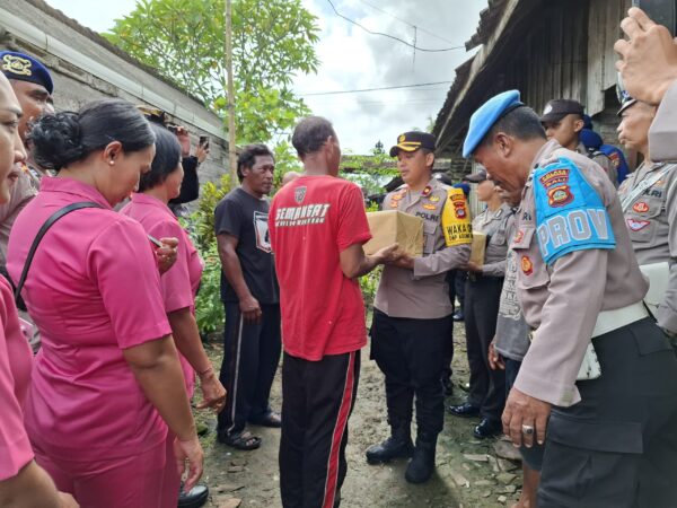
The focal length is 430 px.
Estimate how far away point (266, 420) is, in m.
3.44
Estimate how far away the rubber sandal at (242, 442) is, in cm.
311.3
